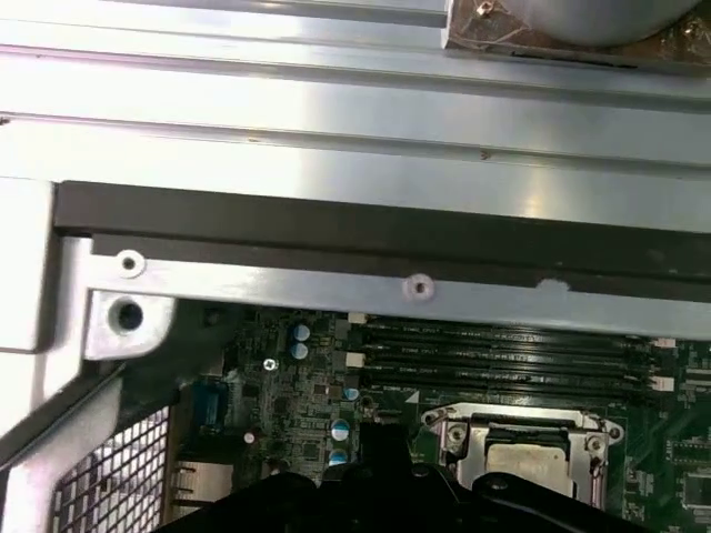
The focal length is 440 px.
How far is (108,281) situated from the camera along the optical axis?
0.250 feet

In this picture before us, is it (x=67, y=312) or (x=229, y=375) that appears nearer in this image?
(x=67, y=312)

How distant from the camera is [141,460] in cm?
16.2

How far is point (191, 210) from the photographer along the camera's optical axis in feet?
0.248

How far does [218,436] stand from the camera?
21.5 centimetres

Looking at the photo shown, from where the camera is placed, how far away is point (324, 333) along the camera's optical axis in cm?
22.3

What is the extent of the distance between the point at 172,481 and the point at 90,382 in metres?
0.127

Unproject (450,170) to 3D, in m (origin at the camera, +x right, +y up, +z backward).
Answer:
(0.056, 0.058, -0.252)

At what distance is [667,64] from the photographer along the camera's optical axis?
0.823 feet

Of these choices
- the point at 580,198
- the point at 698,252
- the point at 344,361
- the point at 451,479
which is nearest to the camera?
the point at 698,252

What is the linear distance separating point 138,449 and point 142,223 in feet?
0.385

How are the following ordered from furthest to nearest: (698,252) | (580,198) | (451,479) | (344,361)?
(580,198)
(344,361)
(451,479)
(698,252)

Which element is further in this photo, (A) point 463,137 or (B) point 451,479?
(A) point 463,137

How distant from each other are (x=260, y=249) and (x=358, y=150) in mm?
189

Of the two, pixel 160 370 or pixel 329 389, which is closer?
pixel 160 370

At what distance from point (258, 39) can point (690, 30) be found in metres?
0.247

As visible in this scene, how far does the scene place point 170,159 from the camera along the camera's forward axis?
247mm

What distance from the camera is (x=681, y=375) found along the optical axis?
0.223m

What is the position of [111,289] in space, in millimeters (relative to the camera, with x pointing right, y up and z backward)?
(-42, -3, -76)

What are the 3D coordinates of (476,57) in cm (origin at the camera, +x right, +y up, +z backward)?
(7.2, 12.5, -25.6)

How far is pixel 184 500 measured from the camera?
0.621 feet

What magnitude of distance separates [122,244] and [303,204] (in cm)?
3.2

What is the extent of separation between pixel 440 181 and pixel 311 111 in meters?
0.084
